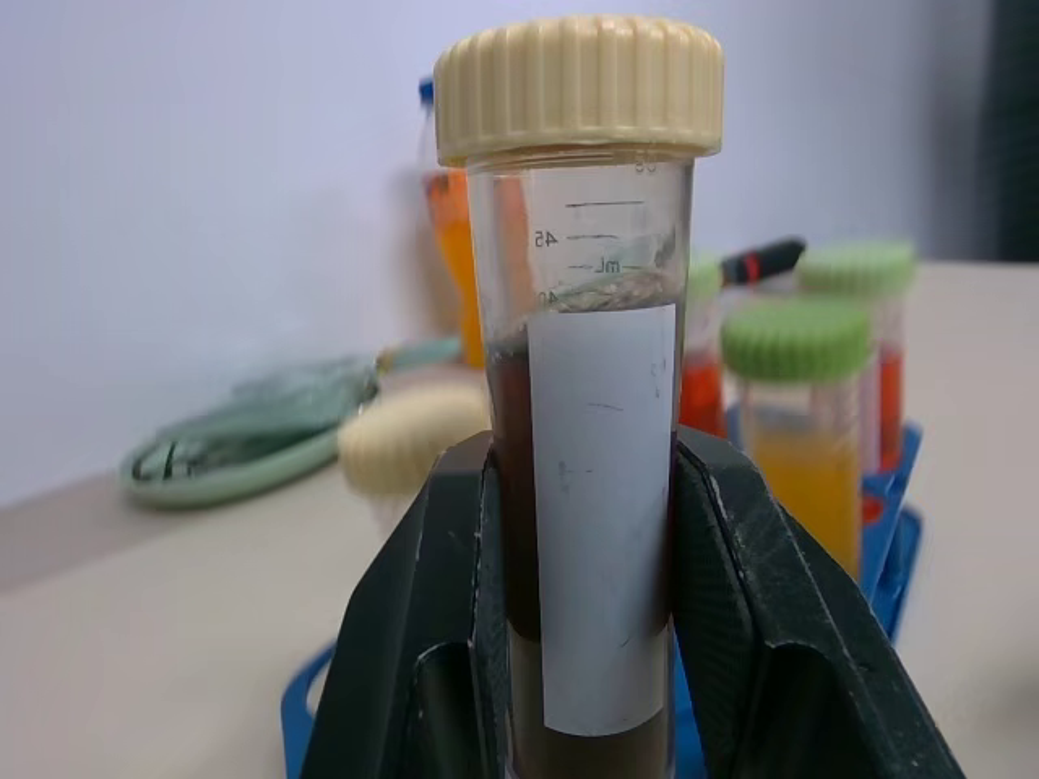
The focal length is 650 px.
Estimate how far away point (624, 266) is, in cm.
7.2
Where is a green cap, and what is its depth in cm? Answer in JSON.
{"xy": [802, 340], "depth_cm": 14.8}
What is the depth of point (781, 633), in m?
0.057
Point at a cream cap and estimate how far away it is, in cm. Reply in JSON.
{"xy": [572, 80], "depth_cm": 6.3}
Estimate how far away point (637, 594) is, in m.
0.080
